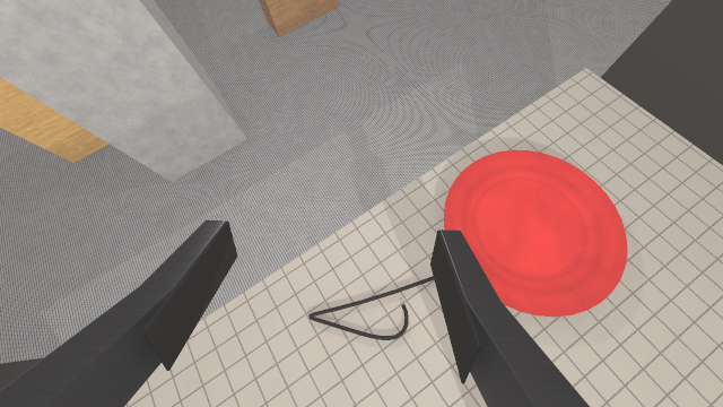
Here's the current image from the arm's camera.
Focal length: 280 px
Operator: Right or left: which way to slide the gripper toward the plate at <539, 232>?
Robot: Right.
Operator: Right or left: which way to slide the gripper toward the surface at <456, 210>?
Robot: Right.
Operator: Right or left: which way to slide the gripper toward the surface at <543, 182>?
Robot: Right.
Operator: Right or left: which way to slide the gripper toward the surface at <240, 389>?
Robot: Left.
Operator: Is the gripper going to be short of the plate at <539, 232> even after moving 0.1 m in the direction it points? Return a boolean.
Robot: True
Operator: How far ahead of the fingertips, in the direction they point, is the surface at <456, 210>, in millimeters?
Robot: Around 262 mm to go.
